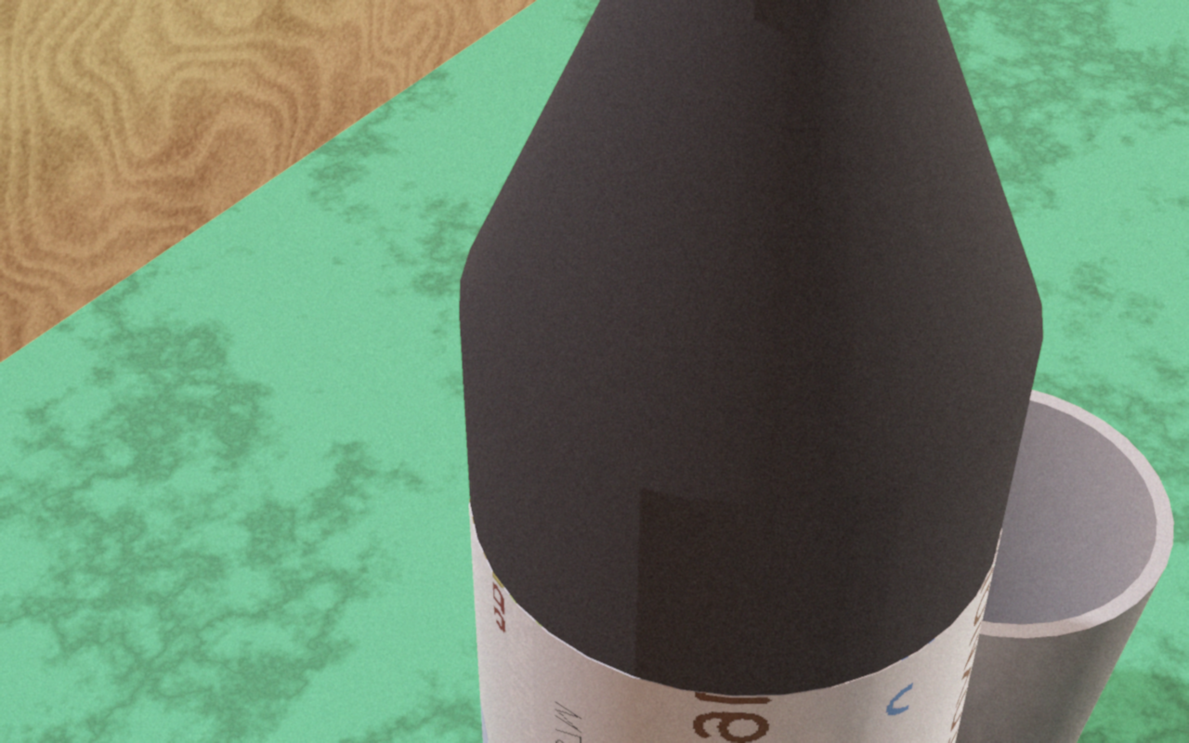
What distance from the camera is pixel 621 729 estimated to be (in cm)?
25.4

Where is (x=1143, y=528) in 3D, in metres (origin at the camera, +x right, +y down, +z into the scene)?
(0.104, 0.030, 0.357)

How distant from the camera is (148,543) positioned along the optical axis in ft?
1.52

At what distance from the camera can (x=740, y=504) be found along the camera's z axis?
0.22 m

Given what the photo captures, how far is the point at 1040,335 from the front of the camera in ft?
0.79

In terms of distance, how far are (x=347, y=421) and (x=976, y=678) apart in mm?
210

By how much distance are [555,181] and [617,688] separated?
0.229 ft

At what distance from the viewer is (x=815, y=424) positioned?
0.22 meters

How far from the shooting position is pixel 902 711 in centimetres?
25.7

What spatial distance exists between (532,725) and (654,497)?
0.202ft

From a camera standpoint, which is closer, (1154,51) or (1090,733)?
(1090,733)

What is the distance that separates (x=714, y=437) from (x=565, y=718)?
0.203 ft

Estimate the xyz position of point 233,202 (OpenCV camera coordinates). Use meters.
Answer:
(-0.118, -0.055, 0.617)

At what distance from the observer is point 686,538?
8.85 inches

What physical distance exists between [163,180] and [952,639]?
38.9 centimetres

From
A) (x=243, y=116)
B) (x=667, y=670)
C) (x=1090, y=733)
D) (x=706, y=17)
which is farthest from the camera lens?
(x=243, y=116)

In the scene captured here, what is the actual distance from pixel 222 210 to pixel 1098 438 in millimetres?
337

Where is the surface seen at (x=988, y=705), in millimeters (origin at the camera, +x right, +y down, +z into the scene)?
(72, 61, 346)

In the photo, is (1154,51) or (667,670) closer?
(667,670)

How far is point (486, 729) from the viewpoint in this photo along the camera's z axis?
0.966 ft

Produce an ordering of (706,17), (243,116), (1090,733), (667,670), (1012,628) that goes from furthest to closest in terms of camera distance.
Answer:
(243,116), (1090,733), (1012,628), (667,670), (706,17)

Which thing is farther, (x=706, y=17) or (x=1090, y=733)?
(x=1090, y=733)

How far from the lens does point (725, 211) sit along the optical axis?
0.21 metres
